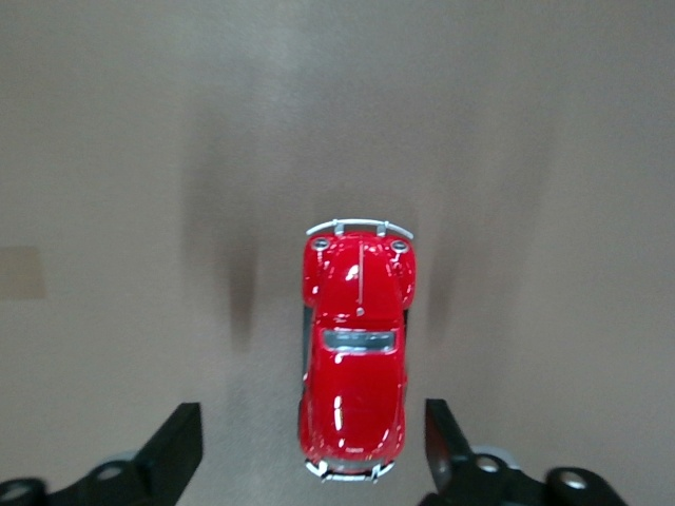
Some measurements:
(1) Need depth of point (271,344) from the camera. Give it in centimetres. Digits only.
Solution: 18.2
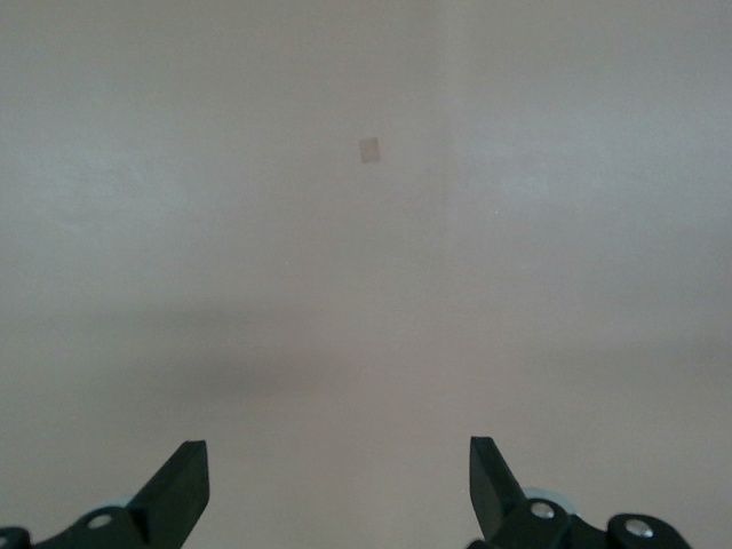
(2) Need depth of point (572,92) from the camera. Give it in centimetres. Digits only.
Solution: 54.1
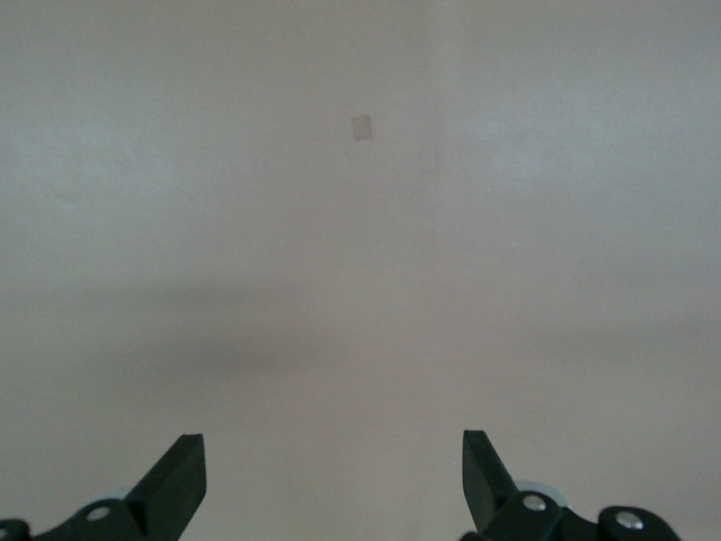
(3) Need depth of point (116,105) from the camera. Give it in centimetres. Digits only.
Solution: 54.1
